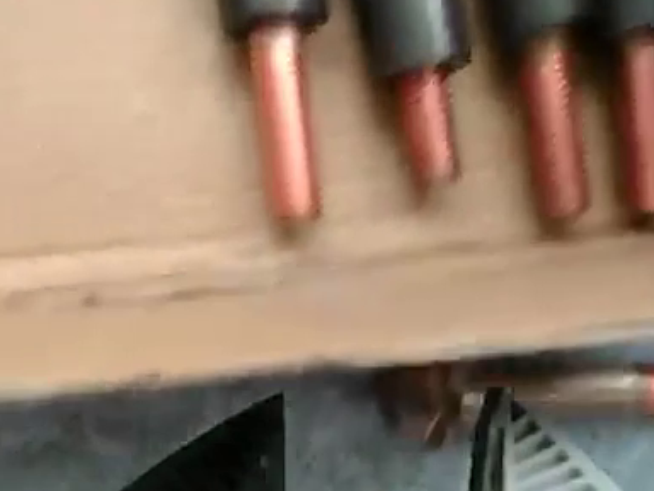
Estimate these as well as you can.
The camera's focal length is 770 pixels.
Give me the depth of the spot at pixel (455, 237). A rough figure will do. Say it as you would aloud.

thirteen centimetres

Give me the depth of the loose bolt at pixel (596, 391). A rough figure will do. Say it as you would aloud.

fourteen centimetres

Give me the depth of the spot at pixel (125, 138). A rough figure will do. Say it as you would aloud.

twelve centimetres

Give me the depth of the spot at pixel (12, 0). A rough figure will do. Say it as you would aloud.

twelve centimetres

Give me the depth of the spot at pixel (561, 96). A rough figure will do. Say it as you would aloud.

thirteen centimetres

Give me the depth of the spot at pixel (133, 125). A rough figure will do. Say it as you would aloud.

twelve centimetres

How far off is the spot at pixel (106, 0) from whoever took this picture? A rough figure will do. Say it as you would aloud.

twelve centimetres

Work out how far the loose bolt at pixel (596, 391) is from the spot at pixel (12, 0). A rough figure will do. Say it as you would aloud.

twelve centimetres

